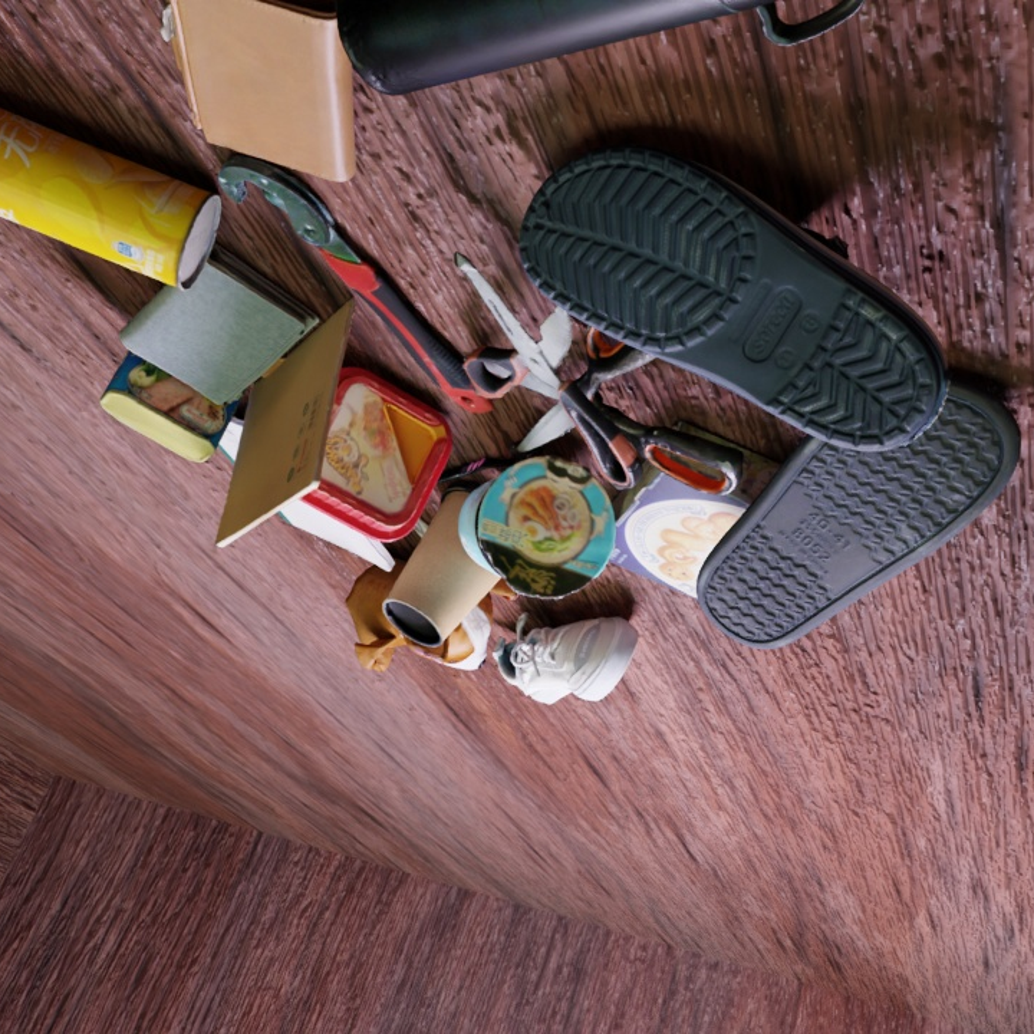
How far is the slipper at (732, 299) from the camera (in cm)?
72.6
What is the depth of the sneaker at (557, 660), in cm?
132.2
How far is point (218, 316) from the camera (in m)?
0.982
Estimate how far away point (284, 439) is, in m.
1.004
